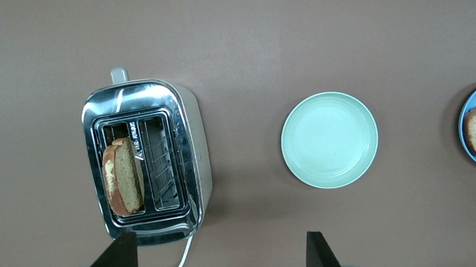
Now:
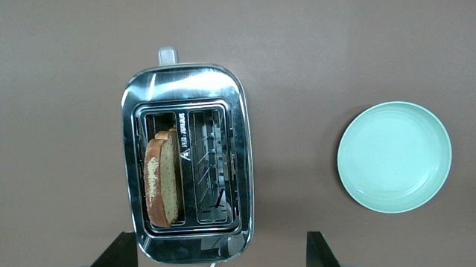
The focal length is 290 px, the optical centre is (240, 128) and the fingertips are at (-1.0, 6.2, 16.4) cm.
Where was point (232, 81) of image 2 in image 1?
[170, 92]
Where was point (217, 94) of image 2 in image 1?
[159, 103]
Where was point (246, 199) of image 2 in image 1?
[193, 186]
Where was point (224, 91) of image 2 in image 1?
[164, 101]
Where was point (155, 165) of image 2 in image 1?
[110, 165]
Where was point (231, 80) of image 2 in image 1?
[169, 91]
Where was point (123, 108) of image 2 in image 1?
[83, 122]
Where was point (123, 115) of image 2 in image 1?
[84, 128]
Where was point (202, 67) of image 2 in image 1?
[144, 83]
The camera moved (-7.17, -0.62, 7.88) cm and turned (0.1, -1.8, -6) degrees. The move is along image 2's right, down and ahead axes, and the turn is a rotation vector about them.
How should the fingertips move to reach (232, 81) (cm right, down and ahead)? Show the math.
Match in image 1: (170, 92)
Lens distortion: small
With the camera's turn undone = (170, 92) rotated by (-0.1, 1.8, 6) degrees = (184, 86)
Shift in x = 184 - 232 = -48 px
Pixels from centre = 184 - 240 = -56 px
Depth = (focal length * move right - pixels from centre * move ahead) / shift = (290 * (-7.17) - (-56) * 7.88) / (-48) = (-2079.3 - (-441.28)) / (-48) = -1638.02 / (-48) = 34.1 cm
Right of the camera = (x - centre x) * depth / focal length = (232 - 240) * 34.1 / 290 = -0.9 cm
Down from the camera = (y - centre y) * depth / focal length = (81 - 128) * 34.1 / 290 = -5.5 cm
Offset = (right, down, depth) - fingertips = (-0.9, -5.5, 34.1) - (-1.0, 6.2, 16.4) = (0.1, -11.7, 17.7) cm
If I closed now, would that point be between the fingertips? no
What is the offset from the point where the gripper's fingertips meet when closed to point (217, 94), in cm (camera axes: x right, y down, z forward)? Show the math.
Match in image 1: (159, 103)
Lens distortion: small
With the camera's turn undone = (159, 103) rotated by (-0.1, 1.8, 6) degrees = (172, 96)
Shift in x = 172 - 217 = -45 px
Pixels from centre = 172 - 240 = -68 px
Depth = (focal length * move right - pixels from centre * move ahead) / shift = (290 * (-7.17) - (-68) * 7.88) / (-45) = (-2079.3 - (-535.84)) / (-45) = -1543.46 / (-45) = 34.3 cm
Right of the camera = (x - centre x) * depth / focal length = (217 - 240) * 34.3 / 290 = -2.7 cm
Down from the camera = (y - centre y) * depth / focal length = (94 - 128) * 34.3 / 290 = -4.0 cm
Offset = (right, down, depth) - fingertips = (-2.7, -4.0, 34.3) - (-1.0, 6.2, 16.4) = (-1.7, -10.2, 17.9) cm
If I closed now, would that point be between the fingertips? no
